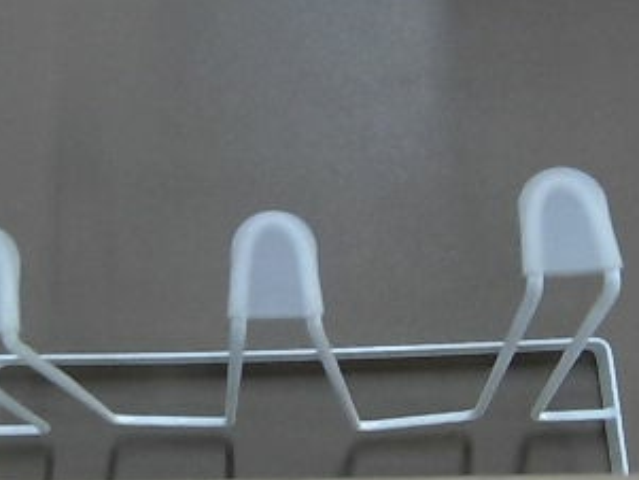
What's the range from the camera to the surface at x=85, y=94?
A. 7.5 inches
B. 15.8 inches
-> B. 15.8 inches
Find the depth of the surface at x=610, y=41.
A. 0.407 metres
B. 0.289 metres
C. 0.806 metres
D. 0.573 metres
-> A. 0.407 metres
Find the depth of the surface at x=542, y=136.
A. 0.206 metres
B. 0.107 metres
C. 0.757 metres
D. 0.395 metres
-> D. 0.395 metres
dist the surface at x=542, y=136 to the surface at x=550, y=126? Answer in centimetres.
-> 0.6 centimetres
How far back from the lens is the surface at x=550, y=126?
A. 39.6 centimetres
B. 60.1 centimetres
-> A. 39.6 centimetres
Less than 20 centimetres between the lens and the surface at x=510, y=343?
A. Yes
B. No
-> B. No
